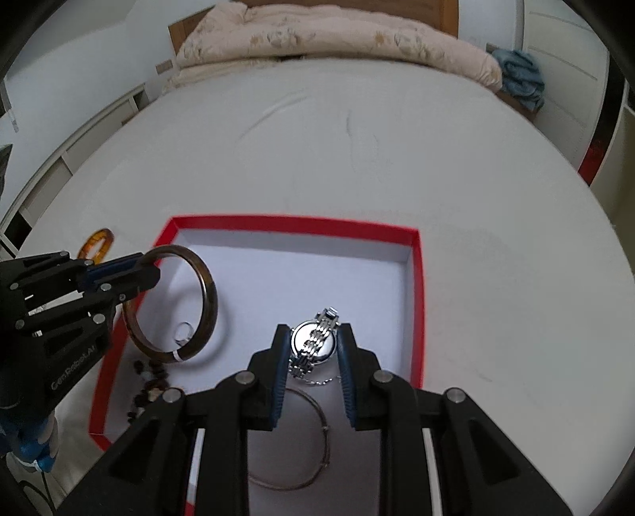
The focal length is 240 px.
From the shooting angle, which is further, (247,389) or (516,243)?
(516,243)

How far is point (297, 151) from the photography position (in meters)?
0.292

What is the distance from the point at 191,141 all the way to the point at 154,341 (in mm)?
379

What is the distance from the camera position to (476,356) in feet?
0.439

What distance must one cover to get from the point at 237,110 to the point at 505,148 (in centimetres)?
54.5

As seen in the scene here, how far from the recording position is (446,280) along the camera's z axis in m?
0.169

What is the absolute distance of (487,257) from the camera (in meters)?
0.177

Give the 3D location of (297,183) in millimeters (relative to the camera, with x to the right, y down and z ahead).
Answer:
(-17, -89, 250)

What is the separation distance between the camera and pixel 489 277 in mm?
166

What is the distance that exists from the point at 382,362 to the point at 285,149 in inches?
11.00

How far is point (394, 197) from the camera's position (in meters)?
0.226

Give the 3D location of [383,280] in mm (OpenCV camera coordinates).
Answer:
(49, 9, 169)

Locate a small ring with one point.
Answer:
[183, 332]

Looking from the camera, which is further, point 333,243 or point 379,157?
point 379,157

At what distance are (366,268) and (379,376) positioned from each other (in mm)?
108

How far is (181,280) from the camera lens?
0.191m

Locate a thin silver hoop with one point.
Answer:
[320, 412]

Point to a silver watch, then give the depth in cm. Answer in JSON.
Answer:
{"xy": [316, 341], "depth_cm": 12.0}

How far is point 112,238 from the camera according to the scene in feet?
0.792

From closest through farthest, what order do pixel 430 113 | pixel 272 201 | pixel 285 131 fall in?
pixel 272 201
pixel 285 131
pixel 430 113
